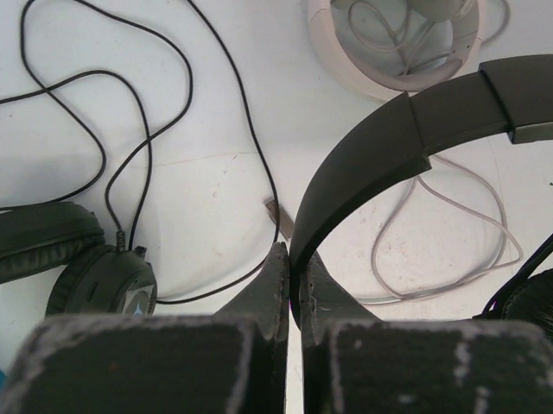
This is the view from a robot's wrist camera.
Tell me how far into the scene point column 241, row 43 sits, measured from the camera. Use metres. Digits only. 0.407
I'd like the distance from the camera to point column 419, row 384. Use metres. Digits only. 0.030
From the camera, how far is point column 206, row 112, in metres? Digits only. 0.402
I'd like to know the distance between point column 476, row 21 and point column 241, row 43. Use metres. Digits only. 0.246
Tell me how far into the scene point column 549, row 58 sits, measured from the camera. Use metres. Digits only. 0.078
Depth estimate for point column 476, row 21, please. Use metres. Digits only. 0.362
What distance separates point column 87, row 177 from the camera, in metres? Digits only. 0.395
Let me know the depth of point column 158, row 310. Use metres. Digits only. 0.392
